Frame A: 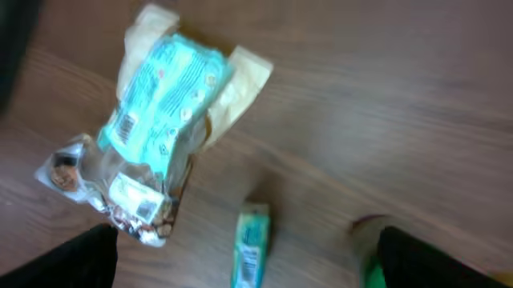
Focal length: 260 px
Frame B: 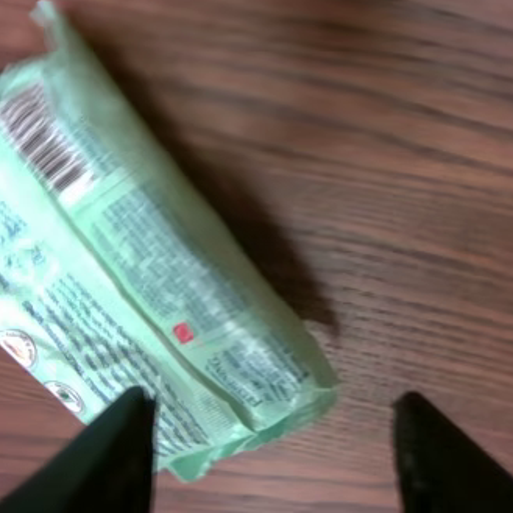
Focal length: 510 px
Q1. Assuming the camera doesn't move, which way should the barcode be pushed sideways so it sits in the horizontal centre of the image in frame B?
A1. right

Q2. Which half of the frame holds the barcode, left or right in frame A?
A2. left

